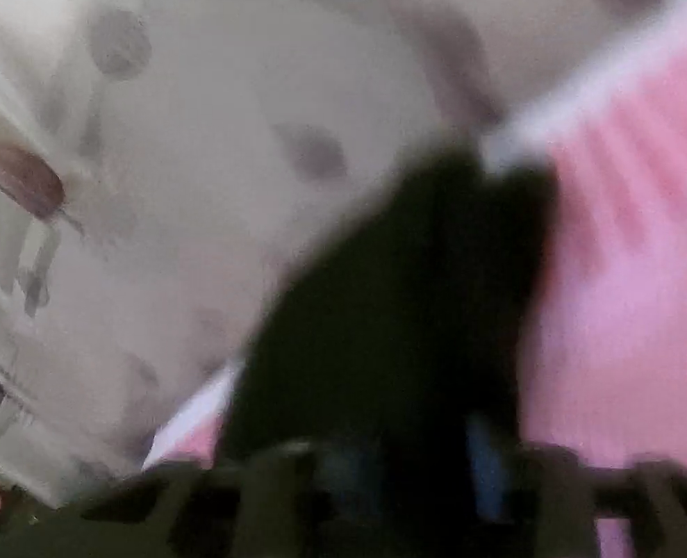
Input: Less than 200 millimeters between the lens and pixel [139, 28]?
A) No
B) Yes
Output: A
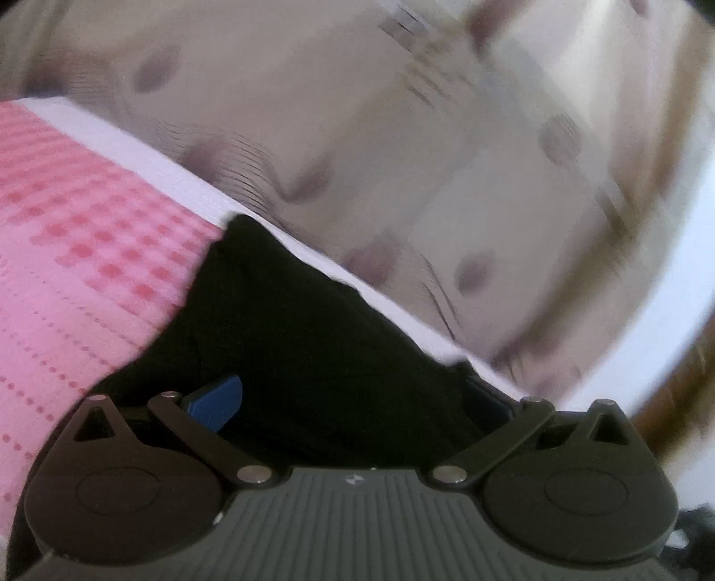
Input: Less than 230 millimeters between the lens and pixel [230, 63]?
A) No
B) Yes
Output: A
